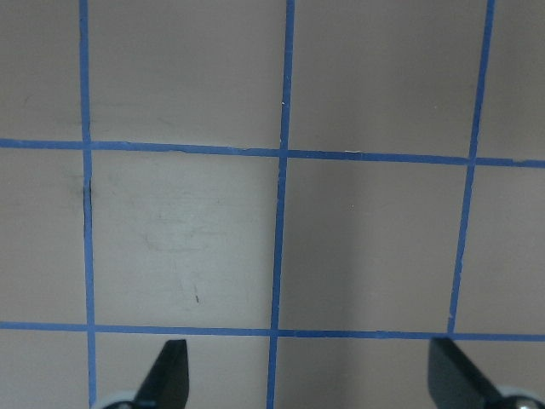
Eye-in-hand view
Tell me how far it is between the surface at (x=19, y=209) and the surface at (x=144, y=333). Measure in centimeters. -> That's roughly 22.3 cm.
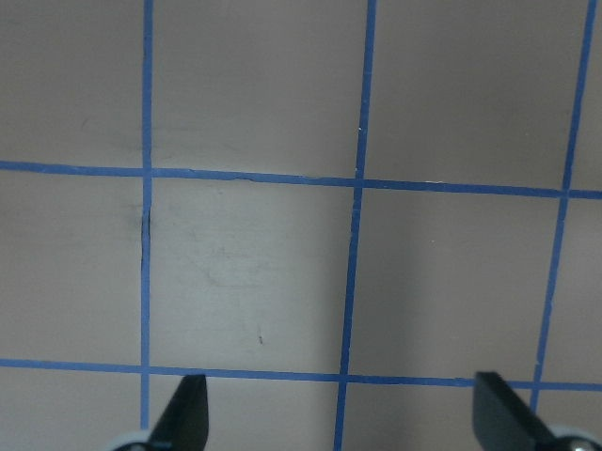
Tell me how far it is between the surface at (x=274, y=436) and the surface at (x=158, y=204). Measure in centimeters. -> That's roughly 31.9 cm.
